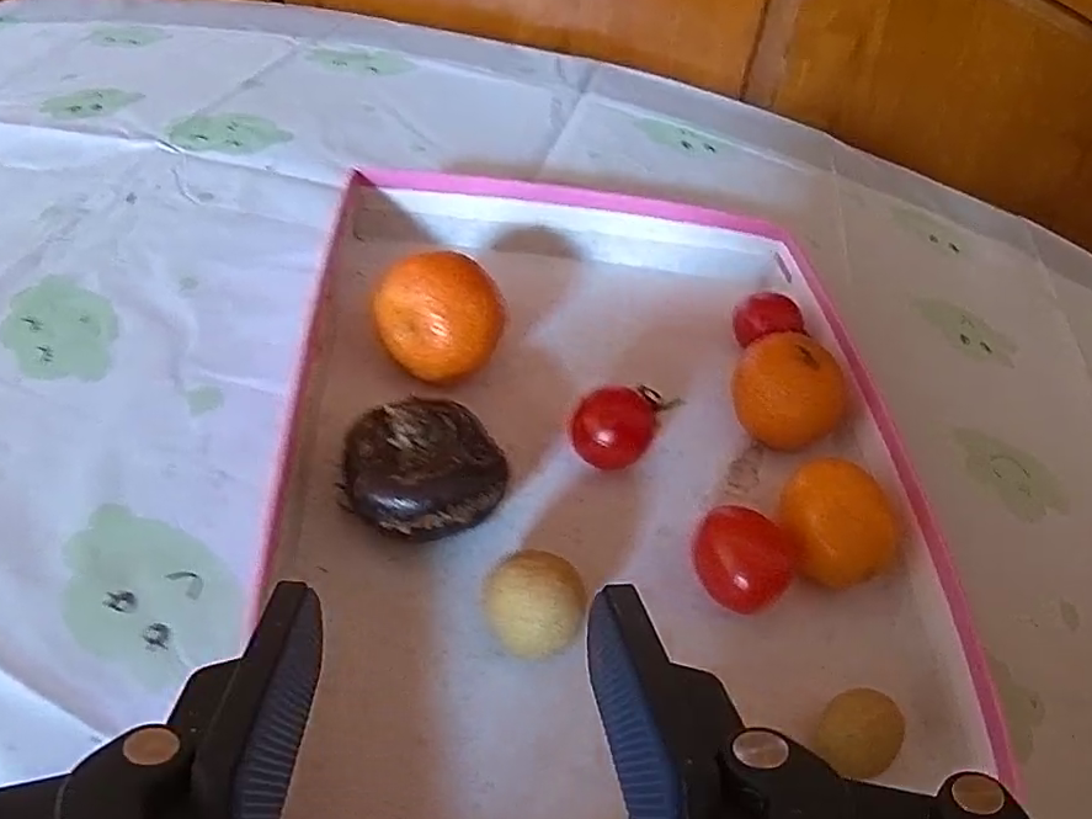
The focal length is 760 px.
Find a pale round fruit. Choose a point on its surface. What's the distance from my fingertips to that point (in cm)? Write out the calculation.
Where the fingertips would meet: pixel (449, 598), depth ≈ 13.1 cm
Pale round fruit: pixel (534, 596), depth ≈ 17.3 cm
Forward = object depth - fingertip depth = 17.3 - 13.1 = 4.2 cm
Right of the fingertips ≈ 2.0 cm
Down from the fingertips ≈ 1.1 cm
Distance = √(forward² + right² + down²) = √(4.2² + 2.0² + 1.1²) = 4.8 cm
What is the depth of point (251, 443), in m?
0.228
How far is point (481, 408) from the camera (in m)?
0.242
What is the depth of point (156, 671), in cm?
17.2
